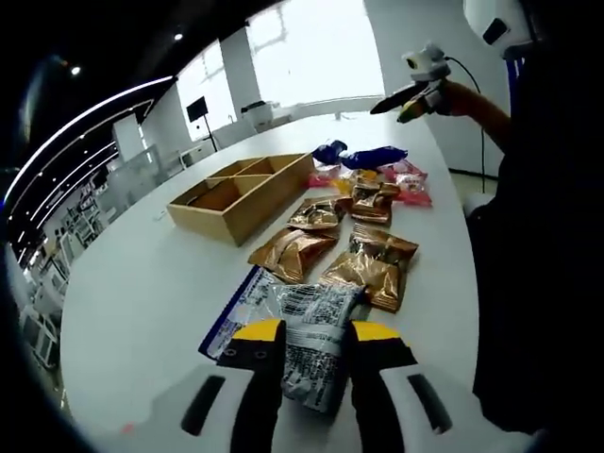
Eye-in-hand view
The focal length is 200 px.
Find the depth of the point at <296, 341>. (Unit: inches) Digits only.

4

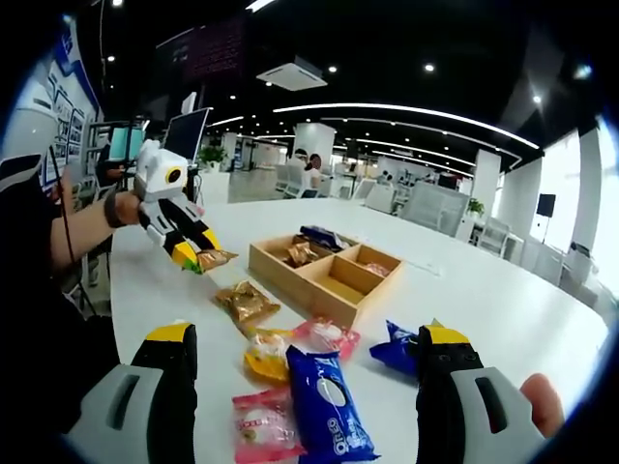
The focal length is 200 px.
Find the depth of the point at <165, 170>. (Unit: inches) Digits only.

8

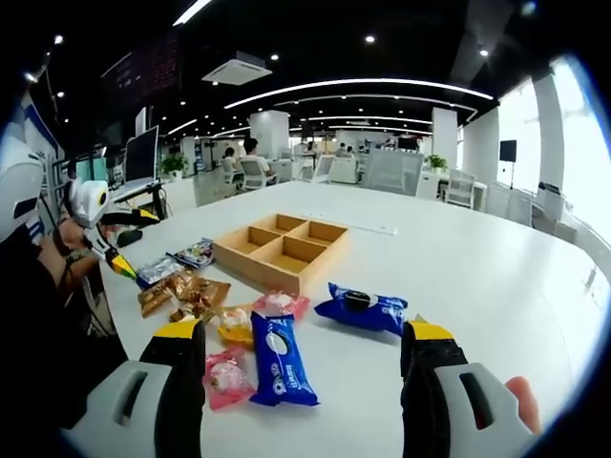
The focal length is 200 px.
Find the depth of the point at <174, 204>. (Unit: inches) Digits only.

68

